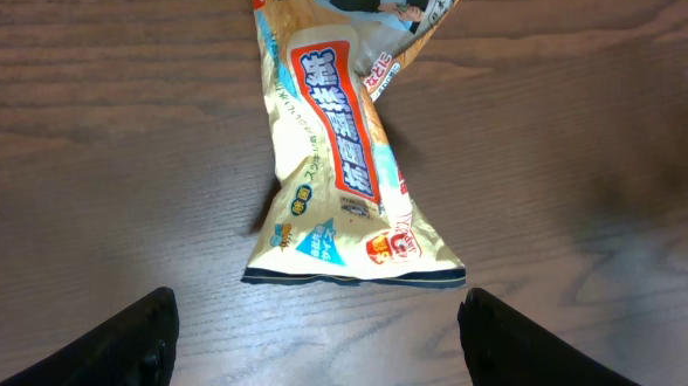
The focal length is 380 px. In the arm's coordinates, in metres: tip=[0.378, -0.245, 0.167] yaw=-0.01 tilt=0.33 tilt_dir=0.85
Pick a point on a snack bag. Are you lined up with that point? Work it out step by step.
Snack bag: pixel (349, 18)
Where the gripper would land: (261, 172)
Error right in the picture ≈ 0.034 m
Error up in the picture ≈ 0.086 m
Picture right, in the arm's axes = (cos(yaw), sin(yaw)) = (cos(-0.01), sin(-0.01)) = (1.000, -0.010)
Picture up, in the arm's axes = (-sin(yaw), cos(yaw)) = (0.010, 1.000)
Move = error right · picture right + error up · picture up = 0.034 · (1.000, -0.010) + 0.086 · (0.010, 1.000) = (0.035, 0.086) m
Target = tip + move = (0.378, -0.245) + (0.035, 0.086) = (0.413, -0.159) m
Distance to move = √(0.035² + 0.086²) = 0.093 m
Lined up (within 0.02 m)? 0.093 ≥ 0.02, so no
